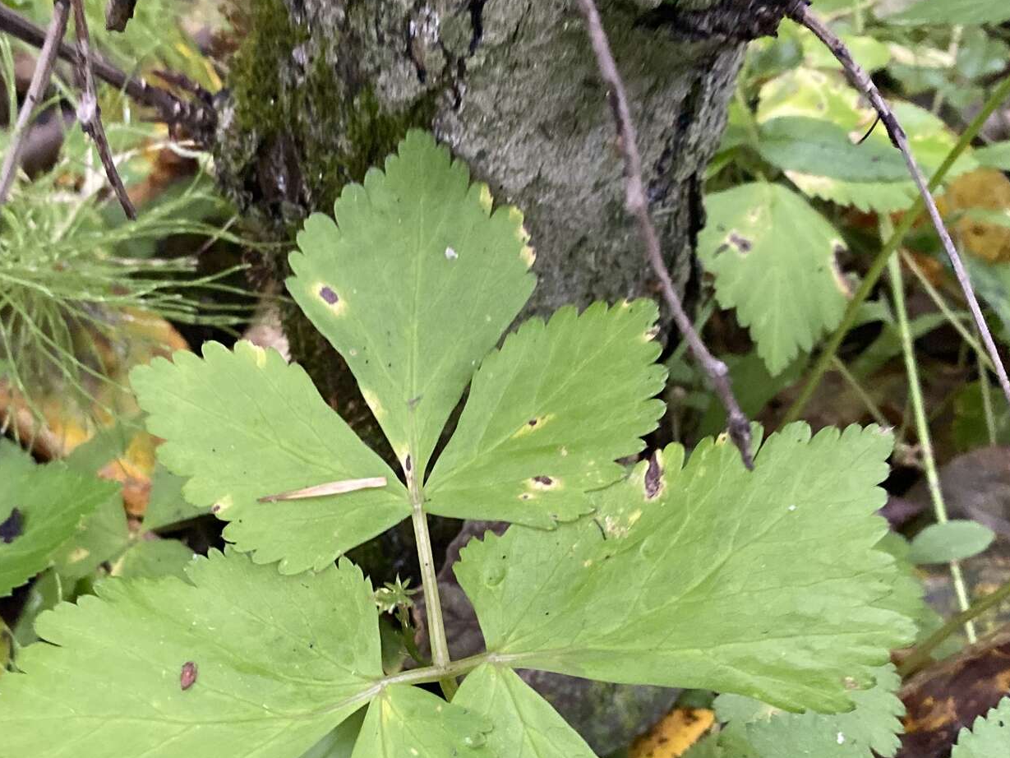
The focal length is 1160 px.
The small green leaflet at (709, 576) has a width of 0.04 metres.
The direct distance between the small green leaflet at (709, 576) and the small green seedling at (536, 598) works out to 0.03 metres.
